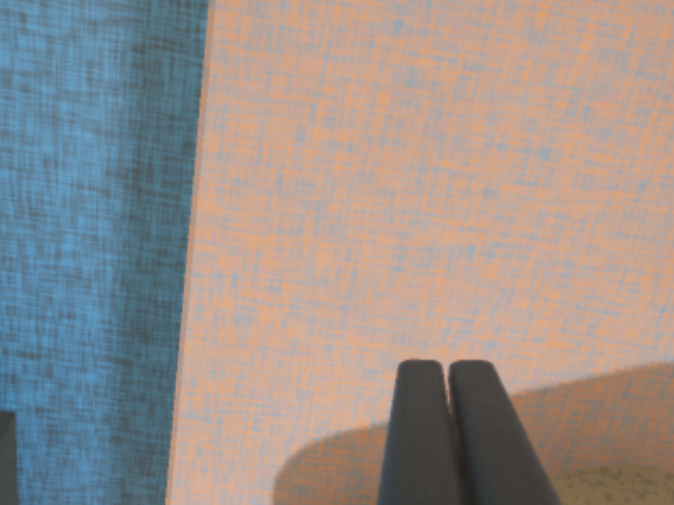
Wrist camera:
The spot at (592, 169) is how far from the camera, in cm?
Looks like 24.5 cm.

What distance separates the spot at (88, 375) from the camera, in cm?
144.3 cm or so.

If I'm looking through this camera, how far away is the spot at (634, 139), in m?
Around 0.240 m.

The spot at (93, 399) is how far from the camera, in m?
1.469 m, roughly.

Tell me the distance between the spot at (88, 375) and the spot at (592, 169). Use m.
roughly 1.314 m

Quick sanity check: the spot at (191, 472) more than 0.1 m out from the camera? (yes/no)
yes

